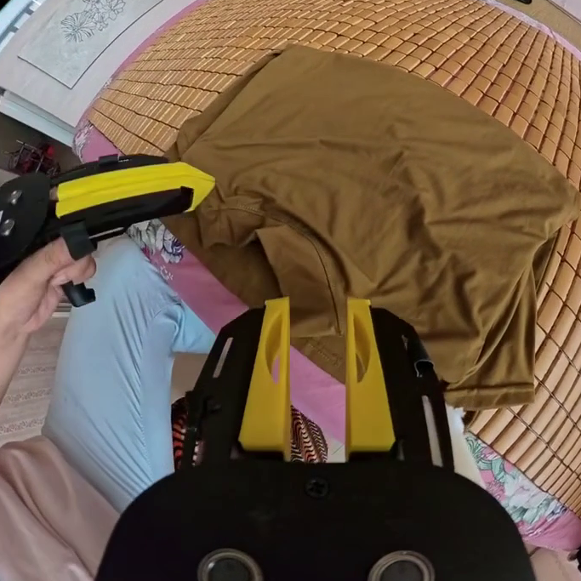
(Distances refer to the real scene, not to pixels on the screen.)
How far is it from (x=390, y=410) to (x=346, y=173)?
7.76 inches

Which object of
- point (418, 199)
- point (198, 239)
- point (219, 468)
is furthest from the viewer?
point (198, 239)

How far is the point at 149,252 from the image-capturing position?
0.294 meters

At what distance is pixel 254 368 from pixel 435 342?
144 mm

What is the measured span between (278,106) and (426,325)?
263mm

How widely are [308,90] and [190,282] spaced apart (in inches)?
9.88

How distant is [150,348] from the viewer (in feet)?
0.970

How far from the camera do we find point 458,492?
34 millimetres

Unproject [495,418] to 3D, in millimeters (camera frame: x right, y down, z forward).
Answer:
(182, 115, 144)

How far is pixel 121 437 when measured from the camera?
215mm

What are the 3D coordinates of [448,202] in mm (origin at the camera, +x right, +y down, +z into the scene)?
(132, -77, 166)

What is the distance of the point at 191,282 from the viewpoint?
0.258 m

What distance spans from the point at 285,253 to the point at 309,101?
6.76 inches

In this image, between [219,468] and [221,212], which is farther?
[221,212]

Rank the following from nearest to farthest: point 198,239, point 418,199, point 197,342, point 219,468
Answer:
1. point 219,468
2. point 418,199
3. point 198,239
4. point 197,342

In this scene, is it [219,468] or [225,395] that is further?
[225,395]

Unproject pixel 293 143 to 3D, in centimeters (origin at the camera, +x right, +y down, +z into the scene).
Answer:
(0.0, -14.6, 21.3)

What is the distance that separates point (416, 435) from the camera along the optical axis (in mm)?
53

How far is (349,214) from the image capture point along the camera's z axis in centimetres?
19.4

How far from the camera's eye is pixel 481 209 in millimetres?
155

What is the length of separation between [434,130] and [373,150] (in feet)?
0.216

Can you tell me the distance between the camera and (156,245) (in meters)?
0.279

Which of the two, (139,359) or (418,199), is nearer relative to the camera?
(418,199)
